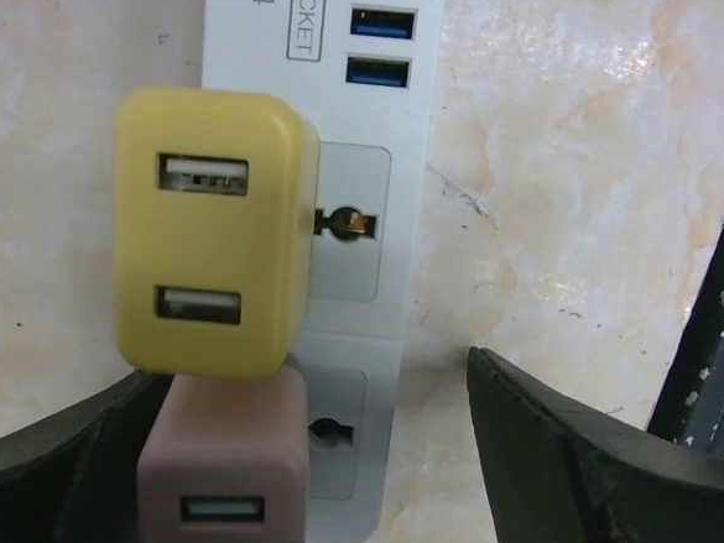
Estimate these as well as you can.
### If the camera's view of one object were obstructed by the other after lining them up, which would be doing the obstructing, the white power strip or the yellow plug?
The yellow plug.

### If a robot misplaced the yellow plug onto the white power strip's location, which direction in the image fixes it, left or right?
Left.

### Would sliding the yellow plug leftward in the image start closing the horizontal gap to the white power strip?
No.

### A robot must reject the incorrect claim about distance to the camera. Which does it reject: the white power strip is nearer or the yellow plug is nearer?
The white power strip is nearer.

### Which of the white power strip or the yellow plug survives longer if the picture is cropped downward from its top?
The yellow plug.

